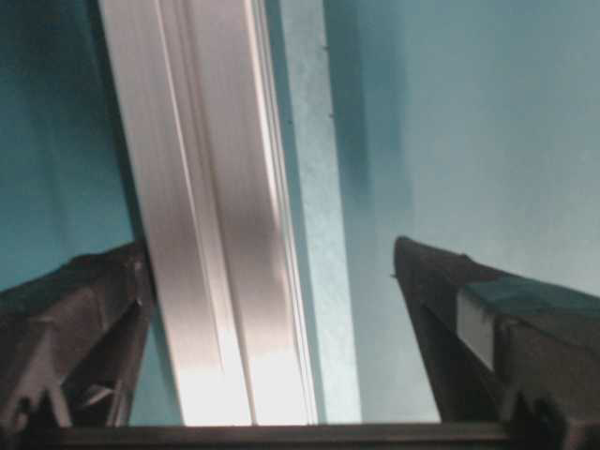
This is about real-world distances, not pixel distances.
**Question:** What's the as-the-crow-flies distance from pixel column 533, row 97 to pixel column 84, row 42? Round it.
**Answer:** Best guess: 0.13 m.

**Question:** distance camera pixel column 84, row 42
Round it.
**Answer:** That's 0.17 m.

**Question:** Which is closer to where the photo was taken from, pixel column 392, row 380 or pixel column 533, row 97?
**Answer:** Pixel column 533, row 97, it seems.

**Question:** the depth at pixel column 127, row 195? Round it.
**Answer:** 0.18 m, roughly.

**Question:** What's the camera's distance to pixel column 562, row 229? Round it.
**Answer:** Pixel column 562, row 229 sits about 0.18 m away.

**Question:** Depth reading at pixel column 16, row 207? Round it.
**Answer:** The depth is 0.19 m.

